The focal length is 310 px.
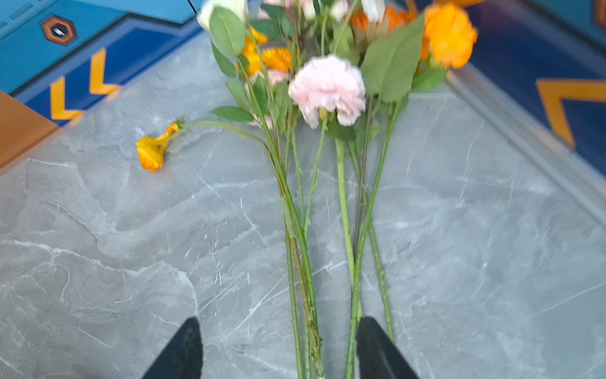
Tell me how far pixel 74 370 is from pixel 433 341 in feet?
1.28

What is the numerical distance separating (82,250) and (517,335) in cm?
49.6

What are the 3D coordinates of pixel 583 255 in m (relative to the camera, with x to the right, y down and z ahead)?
(0.239, 0.051, 0.291)

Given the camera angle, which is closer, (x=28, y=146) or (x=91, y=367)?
(x=91, y=367)

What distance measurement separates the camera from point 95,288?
38.5 cm

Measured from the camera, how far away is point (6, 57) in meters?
0.41

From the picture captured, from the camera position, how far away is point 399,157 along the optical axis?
353 millimetres

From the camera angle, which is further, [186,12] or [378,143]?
[186,12]

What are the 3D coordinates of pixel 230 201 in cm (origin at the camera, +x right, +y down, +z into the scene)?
(-9.2, 1.3, 38.2)

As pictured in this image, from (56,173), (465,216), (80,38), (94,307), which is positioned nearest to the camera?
(465,216)

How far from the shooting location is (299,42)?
381 millimetres

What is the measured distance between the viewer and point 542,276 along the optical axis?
0.29 m

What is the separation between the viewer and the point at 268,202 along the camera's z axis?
37.0 cm

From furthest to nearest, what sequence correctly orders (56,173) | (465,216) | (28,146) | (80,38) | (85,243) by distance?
(28,146)
(56,173)
(80,38)
(85,243)
(465,216)

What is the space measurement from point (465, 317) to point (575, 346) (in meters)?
0.07

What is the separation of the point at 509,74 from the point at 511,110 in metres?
0.04

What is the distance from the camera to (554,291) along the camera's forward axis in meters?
0.29

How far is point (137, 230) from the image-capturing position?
0.40 metres

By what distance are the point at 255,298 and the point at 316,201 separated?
4.65 inches

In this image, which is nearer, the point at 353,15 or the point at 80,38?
the point at 353,15

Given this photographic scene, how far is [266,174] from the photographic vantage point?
38.4cm

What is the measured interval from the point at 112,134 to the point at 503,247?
534 mm

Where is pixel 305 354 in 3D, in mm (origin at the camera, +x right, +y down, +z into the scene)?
(0, 144, 310)
